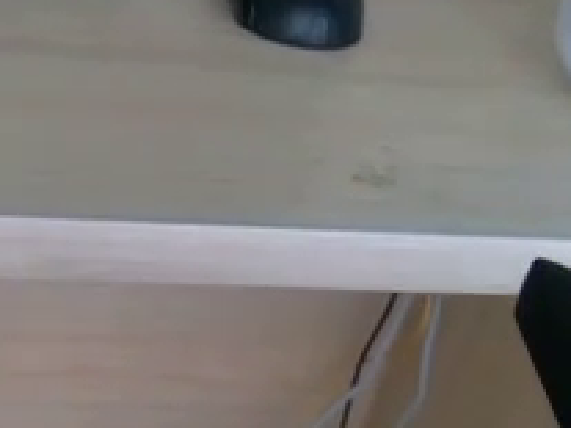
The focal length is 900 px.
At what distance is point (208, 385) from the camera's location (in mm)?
856

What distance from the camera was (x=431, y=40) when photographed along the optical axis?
0.392 metres

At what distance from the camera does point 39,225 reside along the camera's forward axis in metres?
0.215

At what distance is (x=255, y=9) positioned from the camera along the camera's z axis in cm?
36.0

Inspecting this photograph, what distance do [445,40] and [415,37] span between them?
1.3 centimetres

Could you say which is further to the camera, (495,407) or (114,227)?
(495,407)

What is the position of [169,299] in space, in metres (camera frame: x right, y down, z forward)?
(-0.104, 0.076, 0.792)

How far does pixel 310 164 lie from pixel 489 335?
1.736 feet

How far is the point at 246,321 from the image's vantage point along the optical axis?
2.716 feet

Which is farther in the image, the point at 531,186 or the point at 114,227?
the point at 531,186

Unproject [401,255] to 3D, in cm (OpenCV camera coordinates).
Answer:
(2.9, 1.2, 24.8)

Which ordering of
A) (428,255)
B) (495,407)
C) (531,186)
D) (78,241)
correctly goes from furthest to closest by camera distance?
(495,407)
(531,186)
(428,255)
(78,241)

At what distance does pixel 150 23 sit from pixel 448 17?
0.139 meters

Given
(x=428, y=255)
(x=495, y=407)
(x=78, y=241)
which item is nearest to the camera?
(x=78, y=241)

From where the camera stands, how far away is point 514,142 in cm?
31.5

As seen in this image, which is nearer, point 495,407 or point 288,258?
point 288,258

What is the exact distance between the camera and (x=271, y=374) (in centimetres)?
86.7

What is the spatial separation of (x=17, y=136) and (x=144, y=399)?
628mm

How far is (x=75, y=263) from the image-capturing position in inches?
8.70

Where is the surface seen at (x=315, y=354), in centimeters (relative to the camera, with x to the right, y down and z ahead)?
(2.6, 13.6, 86.8)

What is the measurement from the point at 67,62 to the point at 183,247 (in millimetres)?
108

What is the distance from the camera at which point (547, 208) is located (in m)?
0.278

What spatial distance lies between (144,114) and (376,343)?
2.050ft
